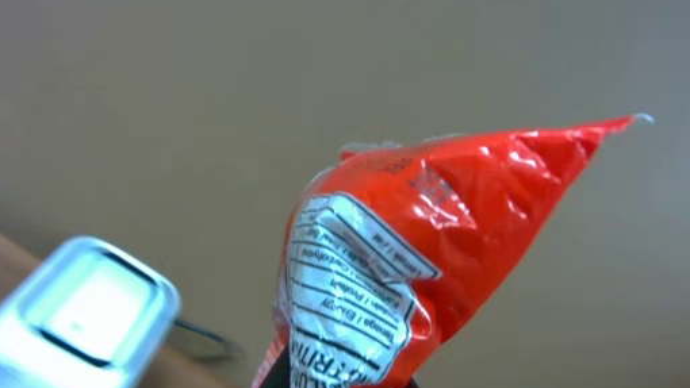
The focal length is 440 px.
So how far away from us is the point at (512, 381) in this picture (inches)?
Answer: Around 18.5 inches
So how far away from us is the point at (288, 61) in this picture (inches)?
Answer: Around 14.4 inches
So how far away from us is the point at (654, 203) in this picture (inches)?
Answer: Around 15.6 inches
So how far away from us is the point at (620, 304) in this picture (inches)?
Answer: Around 17.1 inches
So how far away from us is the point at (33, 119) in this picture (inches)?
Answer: Around 15.0 inches
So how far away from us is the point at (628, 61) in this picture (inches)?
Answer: Around 13.9 inches
